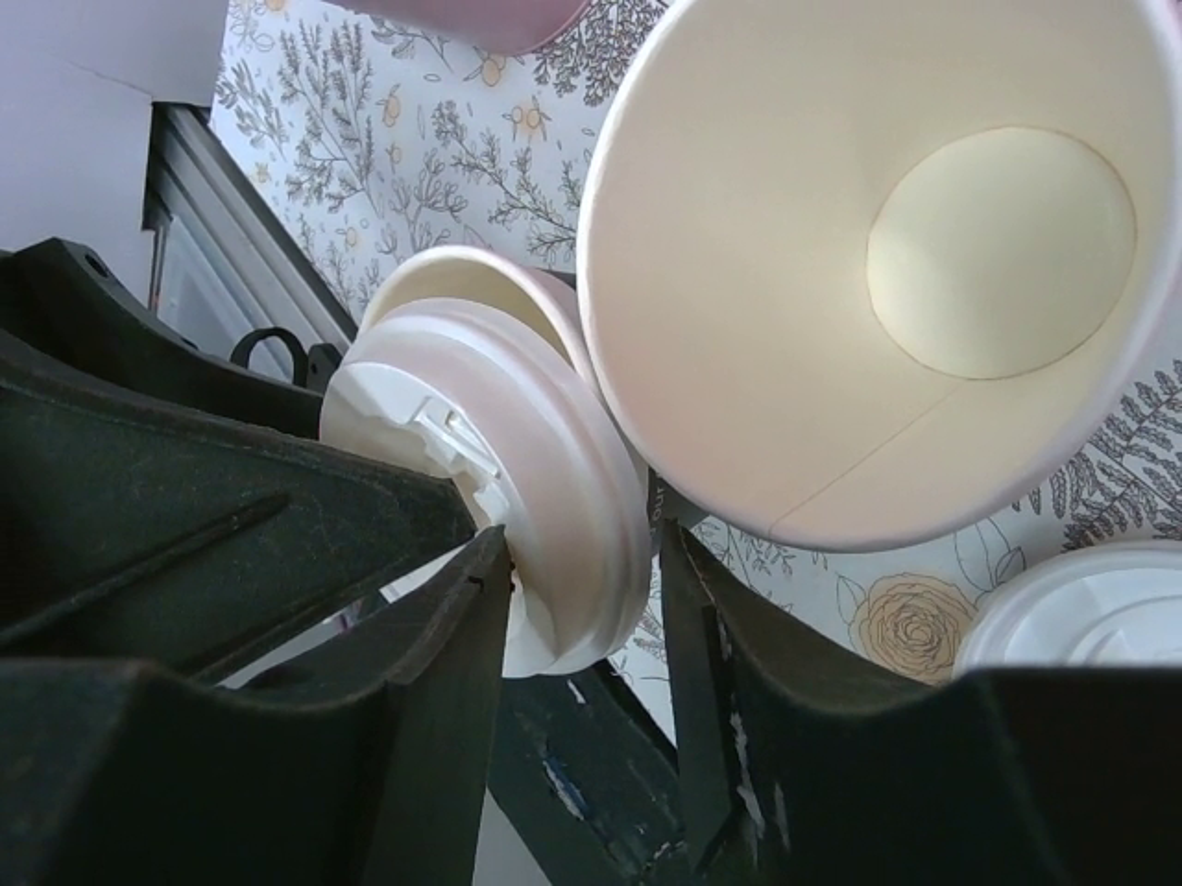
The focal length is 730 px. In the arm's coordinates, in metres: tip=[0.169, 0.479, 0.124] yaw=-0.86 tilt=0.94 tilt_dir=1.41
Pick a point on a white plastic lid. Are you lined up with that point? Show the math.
White plastic lid: pixel (1097, 604)
Going straight down, the gripper lands at: (584, 544)
Error right in the image ≈ 0.078 m
Error up in the image ≈ -0.023 m
Image right, in the arm's axes = (cos(yaw), sin(yaw)) = (cos(-0.86), sin(-0.86)) = (0.652, -0.758)
Image up, in the arm's axes = (-sin(yaw), cos(yaw)) = (0.758, 0.652)
Move = error right × image right + error up × image up = 0.078 × (0.652, -0.758) + (-0.023) × (0.758, 0.652) = (0.033, -0.074) m
Target = tip + move = (0.169, 0.479) + (0.033, -0.074) = (0.202, 0.405) m
Distance to move = √(0.033² + (-0.074)²) = 0.081 m
Lined up (within 0.02 m)? 0.081 ≥ 0.02, so no
